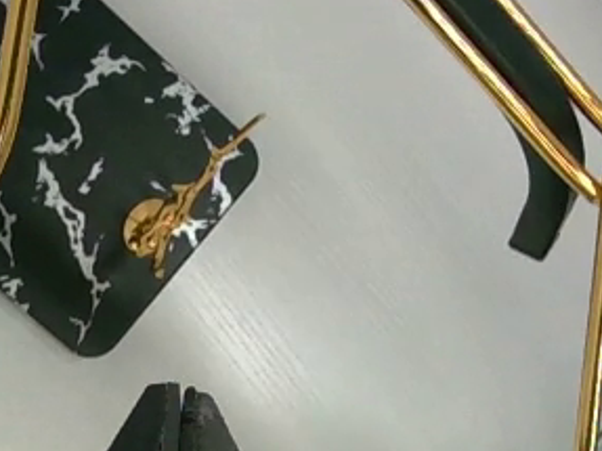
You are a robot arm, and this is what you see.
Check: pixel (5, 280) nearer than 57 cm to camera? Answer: yes
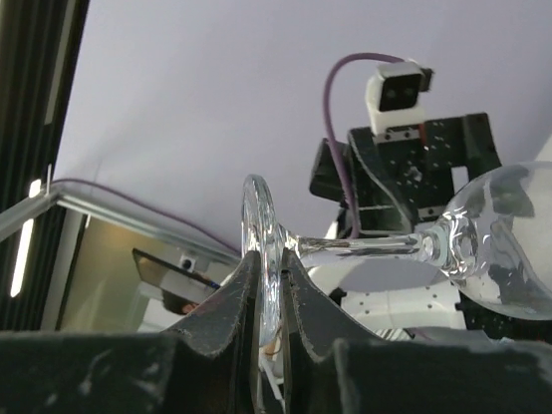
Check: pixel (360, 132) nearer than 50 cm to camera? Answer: yes
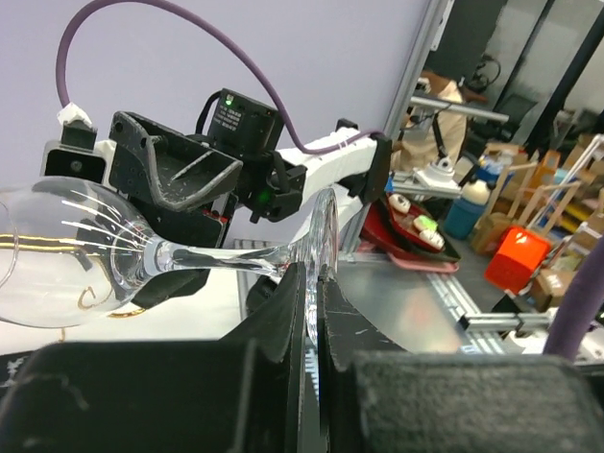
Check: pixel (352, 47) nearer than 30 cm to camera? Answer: no
